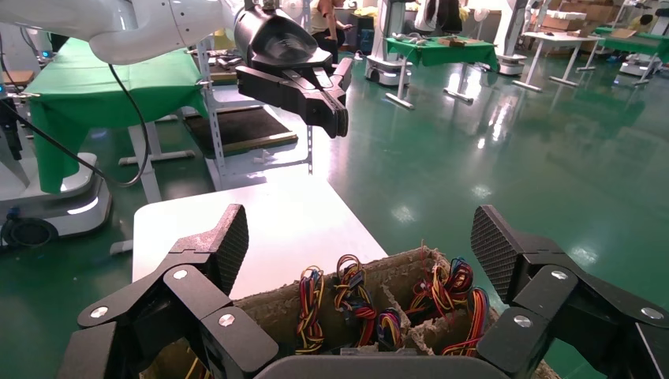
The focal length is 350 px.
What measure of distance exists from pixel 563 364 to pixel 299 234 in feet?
3.958

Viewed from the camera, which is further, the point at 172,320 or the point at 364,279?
the point at 364,279

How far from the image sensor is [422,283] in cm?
44.5

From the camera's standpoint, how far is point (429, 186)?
7.420ft

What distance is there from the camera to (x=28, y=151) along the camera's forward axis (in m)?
1.489

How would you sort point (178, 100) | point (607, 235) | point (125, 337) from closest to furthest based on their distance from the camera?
point (125, 337) → point (178, 100) → point (607, 235)

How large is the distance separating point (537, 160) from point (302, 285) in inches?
111.11

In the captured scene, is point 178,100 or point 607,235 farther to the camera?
point 607,235

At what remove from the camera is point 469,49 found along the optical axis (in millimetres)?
3219

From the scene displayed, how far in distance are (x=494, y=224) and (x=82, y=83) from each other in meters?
1.491

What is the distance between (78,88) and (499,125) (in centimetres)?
314.9

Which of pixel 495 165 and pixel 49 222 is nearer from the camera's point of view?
pixel 49 222

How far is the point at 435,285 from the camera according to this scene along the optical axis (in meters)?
0.420

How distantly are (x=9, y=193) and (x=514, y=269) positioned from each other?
1848 millimetres

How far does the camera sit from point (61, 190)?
1431 mm

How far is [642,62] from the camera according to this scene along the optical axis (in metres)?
4.493

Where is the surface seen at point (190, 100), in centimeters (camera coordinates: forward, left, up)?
(124.6, 53.2, 33.7)

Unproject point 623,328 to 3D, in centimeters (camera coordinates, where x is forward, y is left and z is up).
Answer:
(8.4, -7.1, -3.3)

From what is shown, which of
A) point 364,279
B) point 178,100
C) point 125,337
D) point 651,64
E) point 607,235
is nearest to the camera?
point 125,337

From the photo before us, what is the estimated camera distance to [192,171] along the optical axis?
6.512 ft

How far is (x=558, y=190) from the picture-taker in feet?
7.682

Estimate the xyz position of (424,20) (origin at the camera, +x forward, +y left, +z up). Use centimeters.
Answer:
(349.8, -89.2, 177.0)

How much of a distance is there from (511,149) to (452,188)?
93.4 cm
